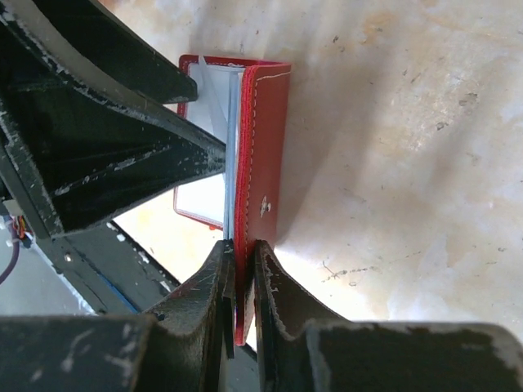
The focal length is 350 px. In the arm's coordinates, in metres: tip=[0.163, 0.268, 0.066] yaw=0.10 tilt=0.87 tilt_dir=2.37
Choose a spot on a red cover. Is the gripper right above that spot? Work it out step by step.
Red cover: pixel (265, 87)
Going straight down, the gripper lands at: (308, 216)
Offset right in the picture ~ 0.006 m (as if seen from straight overhead; perspective puts the point's pixel left of the landing spot)
Offset up in the picture ~ 0.064 m
Picture right, in the arm's axes = (cos(yaw), sin(yaw)) = (cos(0.10), sin(0.10)) = (0.995, 0.100)
Picture up, in the arm's axes = (-sin(yaw), cos(yaw)) = (-0.100, 0.995)
Move = offset right * picture right + offset up * picture up = 0.006 * (0.995, 0.100) + 0.064 * (-0.100, 0.995) = (0.000, 0.064) m
New position = tip + move = (0.163, 0.268) + (0.000, 0.064) = (0.163, 0.332) m
Distance to move = sqrt(0.000**2 + 0.064**2) = 0.064 m
Lined up (within 0.02 m)? 0.064 >= 0.02, so no
